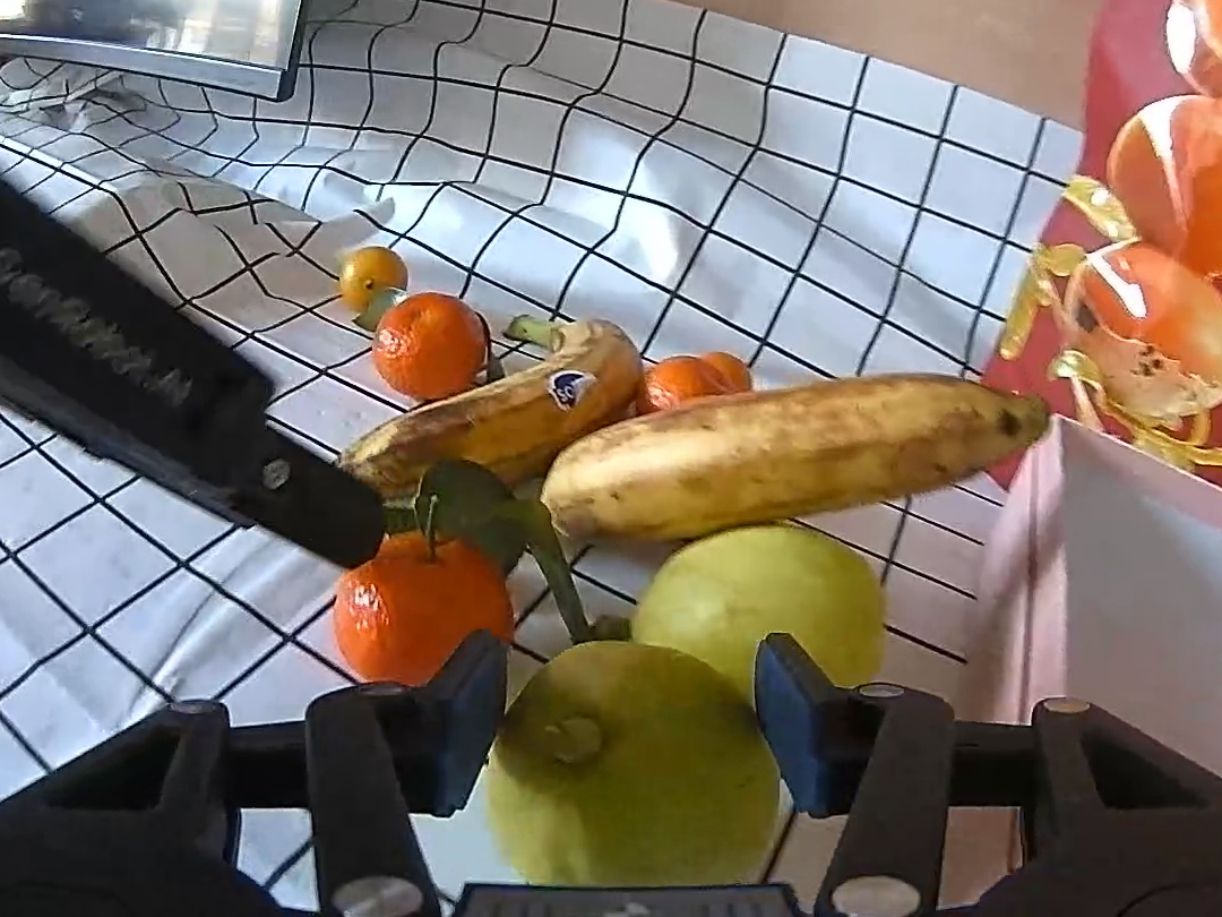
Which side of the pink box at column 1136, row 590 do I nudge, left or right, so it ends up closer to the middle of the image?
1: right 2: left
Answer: 1
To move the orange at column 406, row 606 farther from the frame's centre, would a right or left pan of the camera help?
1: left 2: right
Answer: 2
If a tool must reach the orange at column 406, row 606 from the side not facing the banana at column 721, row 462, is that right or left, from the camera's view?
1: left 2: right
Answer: 1
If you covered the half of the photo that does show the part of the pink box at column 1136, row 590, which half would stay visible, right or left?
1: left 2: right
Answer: 1
